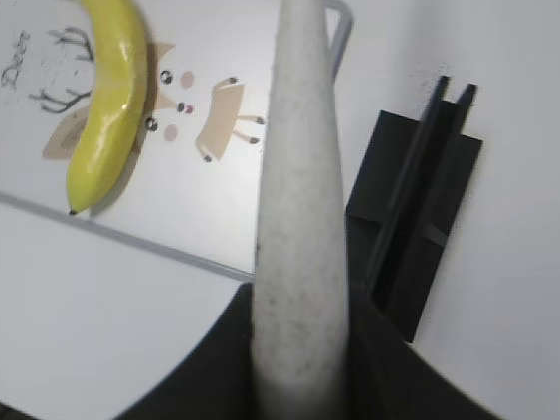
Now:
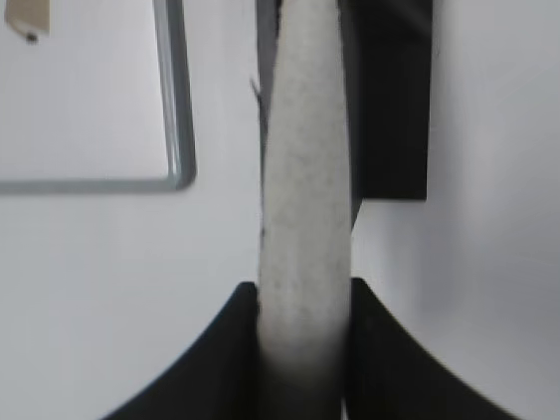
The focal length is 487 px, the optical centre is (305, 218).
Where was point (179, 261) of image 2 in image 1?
hidden
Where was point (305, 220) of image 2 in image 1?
moved
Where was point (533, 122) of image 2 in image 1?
[489, 316]
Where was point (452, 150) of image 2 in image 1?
[437, 316]
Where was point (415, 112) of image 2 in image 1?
[422, 286]
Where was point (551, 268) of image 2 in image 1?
hidden
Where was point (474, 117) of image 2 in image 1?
[456, 301]
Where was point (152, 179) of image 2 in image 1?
[246, 270]
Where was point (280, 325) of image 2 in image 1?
moved
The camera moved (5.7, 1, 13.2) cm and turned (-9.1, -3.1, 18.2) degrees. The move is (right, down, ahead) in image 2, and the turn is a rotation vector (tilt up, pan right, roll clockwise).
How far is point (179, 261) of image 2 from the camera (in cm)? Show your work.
Match in image 1: hidden, so can't triangulate
Depth by eye ≈ 25.8 cm
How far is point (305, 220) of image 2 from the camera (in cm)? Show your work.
Match in image 1: it moved, so can't triangulate
Depth by eye ≈ 9.0 cm
